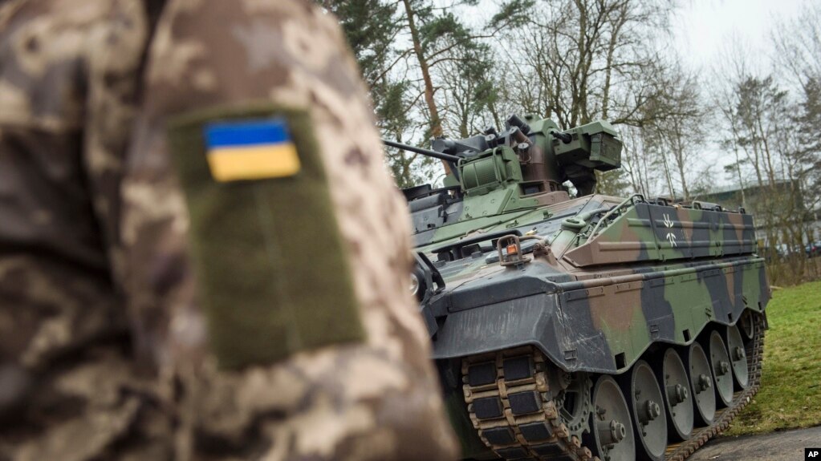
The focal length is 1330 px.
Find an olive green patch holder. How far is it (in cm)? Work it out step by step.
Position in the image: (264, 247)
Edges: (222, 109), (296, 350)
Span in the image = sqrt((296 - 222)**2 + (350 - 109)**2) = 252 px
Actual span ~ 13.8 cm
Depth = focal length * actual span / span in the image = 1330 * 13.8 / 252 = 72.8 cm
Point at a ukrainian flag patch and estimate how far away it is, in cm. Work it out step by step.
Position in the image: (250, 150)
Edges: (207, 147), (296, 151)
Span in the image = sqrt((296 - 207)**2 + (151 - 147)**2) = 89 px
Actual span ~ 4.9 cm
Depth = focal length * actual span / span in the image = 1330 * 4.9 / 89 = 73.2 cm
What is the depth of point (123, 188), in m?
0.73
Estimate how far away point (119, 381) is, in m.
0.75
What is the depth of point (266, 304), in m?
0.72
